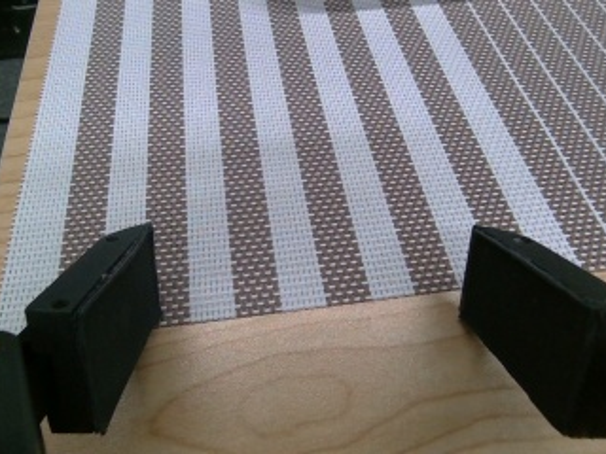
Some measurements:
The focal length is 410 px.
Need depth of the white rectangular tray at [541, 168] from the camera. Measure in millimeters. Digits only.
white rectangular tray not found
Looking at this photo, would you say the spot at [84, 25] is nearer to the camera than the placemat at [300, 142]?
no
